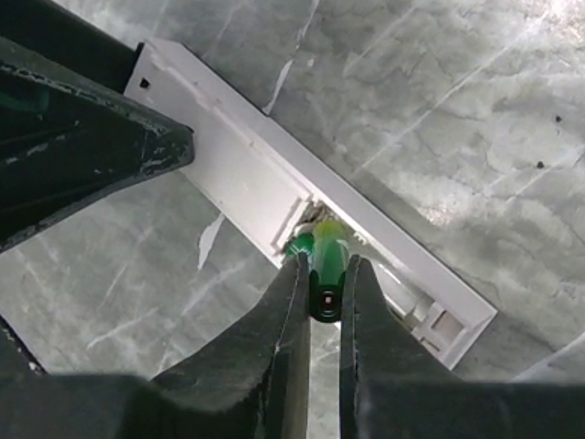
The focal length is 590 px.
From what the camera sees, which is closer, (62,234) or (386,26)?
(386,26)

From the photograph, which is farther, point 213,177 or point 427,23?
point 213,177

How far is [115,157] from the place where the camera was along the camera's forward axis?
0.178 meters

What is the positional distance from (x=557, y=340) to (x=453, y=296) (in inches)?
1.23

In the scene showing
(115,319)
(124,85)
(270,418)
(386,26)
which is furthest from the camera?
(115,319)

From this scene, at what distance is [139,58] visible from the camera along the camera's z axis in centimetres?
21.6

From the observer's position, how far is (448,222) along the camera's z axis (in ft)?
0.568

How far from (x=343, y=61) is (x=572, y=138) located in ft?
0.251

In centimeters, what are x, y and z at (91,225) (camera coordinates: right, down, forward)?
(-8.9, 0.2, 27.3)

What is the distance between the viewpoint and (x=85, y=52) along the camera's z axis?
211mm

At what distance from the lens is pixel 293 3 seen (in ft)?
0.659

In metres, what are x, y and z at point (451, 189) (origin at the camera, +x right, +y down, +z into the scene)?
(0.047, -0.009, 0.172)

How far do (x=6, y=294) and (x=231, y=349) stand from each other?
26.5 cm

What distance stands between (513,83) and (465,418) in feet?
0.478

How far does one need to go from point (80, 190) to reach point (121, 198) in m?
0.083

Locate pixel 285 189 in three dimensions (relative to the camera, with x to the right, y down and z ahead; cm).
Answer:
(-0.2, -0.9, 18.0)

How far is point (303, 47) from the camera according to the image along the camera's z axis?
19.9cm

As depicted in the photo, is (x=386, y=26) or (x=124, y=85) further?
(x=124, y=85)

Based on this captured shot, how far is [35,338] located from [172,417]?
0.290m

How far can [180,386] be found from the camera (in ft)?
0.240

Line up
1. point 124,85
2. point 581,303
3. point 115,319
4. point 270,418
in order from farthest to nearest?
point 115,319 > point 124,85 > point 581,303 > point 270,418

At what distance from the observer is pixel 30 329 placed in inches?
12.06

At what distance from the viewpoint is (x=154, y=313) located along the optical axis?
25.2cm
